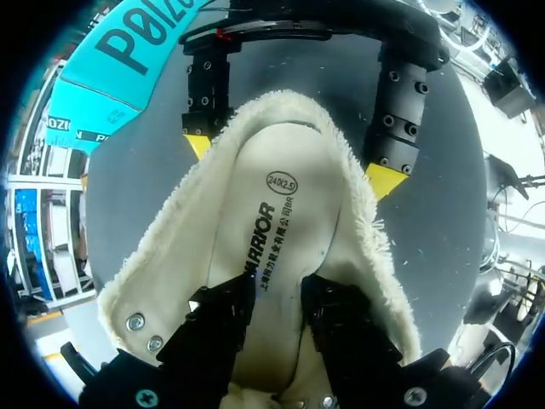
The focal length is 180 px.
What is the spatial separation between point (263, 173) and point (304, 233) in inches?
1.57

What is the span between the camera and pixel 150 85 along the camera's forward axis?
15.3cm

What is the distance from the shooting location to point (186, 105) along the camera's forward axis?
141 mm

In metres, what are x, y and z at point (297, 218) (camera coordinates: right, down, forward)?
(0.011, 0.005, 0.097)

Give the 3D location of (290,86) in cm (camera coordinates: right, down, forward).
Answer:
(1.0, -9.6, 11.6)

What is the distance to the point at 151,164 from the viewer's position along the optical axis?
0.500 feet

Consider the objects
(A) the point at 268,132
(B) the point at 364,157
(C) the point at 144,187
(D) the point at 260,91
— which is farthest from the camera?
(C) the point at 144,187

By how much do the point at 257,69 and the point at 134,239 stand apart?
0.223m

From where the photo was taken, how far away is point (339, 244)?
8.8 centimetres

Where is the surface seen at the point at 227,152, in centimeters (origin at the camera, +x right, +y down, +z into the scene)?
(-2.5, -2.8, 8.3)

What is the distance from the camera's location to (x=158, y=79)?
158 mm

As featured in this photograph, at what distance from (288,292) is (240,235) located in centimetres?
4.5

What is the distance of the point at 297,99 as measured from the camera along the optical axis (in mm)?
72

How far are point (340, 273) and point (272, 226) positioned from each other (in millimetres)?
45

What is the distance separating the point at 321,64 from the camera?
4.33 inches

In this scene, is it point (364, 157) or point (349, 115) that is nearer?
point (364, 157)

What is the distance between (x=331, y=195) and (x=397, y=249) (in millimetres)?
63

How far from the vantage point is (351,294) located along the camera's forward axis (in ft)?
0.230

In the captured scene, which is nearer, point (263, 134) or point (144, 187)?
point (263, 134)

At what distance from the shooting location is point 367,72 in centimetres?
10.1

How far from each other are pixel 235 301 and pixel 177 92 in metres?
0.209

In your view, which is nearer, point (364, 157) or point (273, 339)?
point (364, 157)

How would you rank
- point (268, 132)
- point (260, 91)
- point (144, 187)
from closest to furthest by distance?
point (268, 132) → point (260, 91) → point (144, 187)
